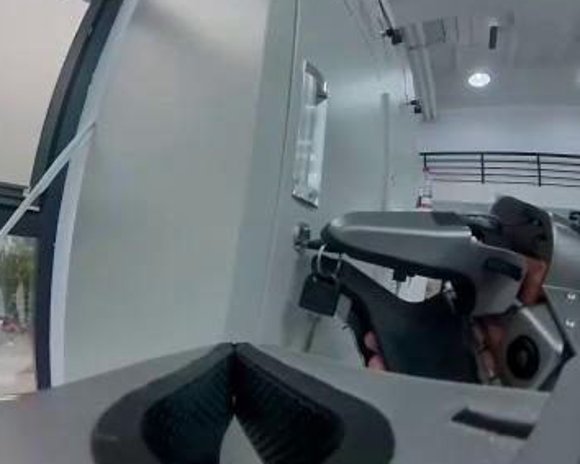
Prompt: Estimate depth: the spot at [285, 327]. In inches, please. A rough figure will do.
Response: Approximately 7 in.

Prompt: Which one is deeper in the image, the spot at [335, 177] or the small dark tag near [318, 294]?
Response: The spot at [335, 177].

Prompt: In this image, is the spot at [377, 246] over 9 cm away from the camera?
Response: Yes.

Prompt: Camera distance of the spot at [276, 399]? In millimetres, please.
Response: Approximately 80 mm.

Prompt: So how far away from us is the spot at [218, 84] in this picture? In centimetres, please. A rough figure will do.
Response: Approximately 14 cm.

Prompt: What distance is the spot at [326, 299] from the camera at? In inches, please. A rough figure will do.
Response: Approximately 6 in.

